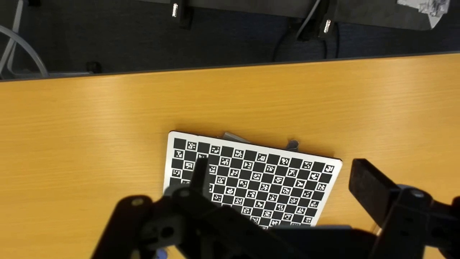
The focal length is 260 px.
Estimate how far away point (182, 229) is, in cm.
11.5
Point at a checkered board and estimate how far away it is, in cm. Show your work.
Position in the image: (272, 182)
Edges: (165, 170), (327, 198)
Size in the image = √((327 − 165)² + (198 − 170)²) = 164 px
Real size ≈ 29.6 cm
Distance = focal length × real size ÷ size in the image = 260 × 29.6 ÷ 164 = 46.9 cm
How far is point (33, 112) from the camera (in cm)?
44.3
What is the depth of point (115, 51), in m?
1.37
